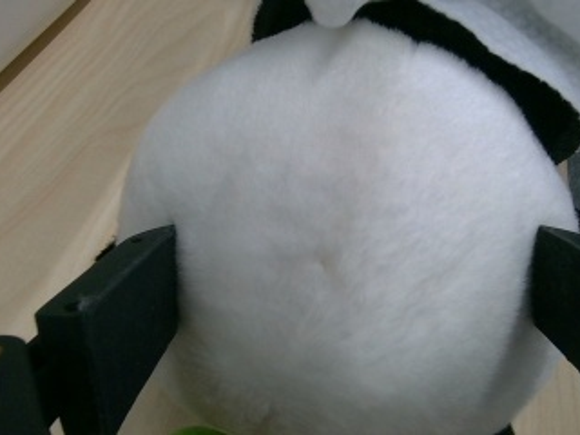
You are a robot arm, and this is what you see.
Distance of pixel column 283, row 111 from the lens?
Roughly 8.0 centimeters

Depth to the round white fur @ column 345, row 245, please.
Roughly 7.0 centimeters

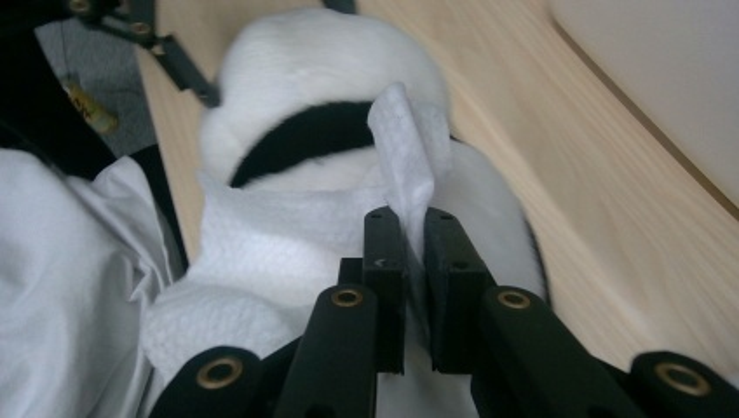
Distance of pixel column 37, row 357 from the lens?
Roughly 25.5 centimeters

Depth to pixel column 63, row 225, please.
Roughly 31.2 centimeters

